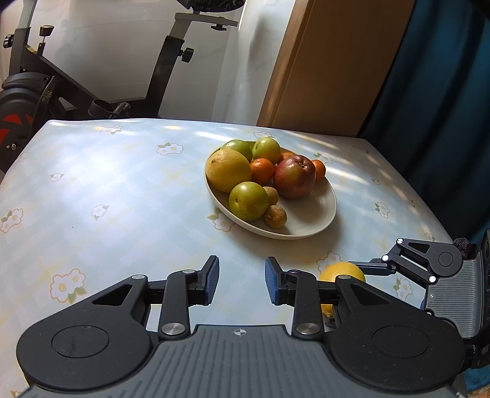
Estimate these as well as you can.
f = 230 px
is the red apple at column 295, row 173 thinner than 10 cm across Yes.
What distance is the red apple at column 295, row 173 from the camera at? 29 cm.
Which is closer to the camera if you compare the yellow lemon at column 228, row 169 and the beige plate at column 312, row 213? The yellow lemon.
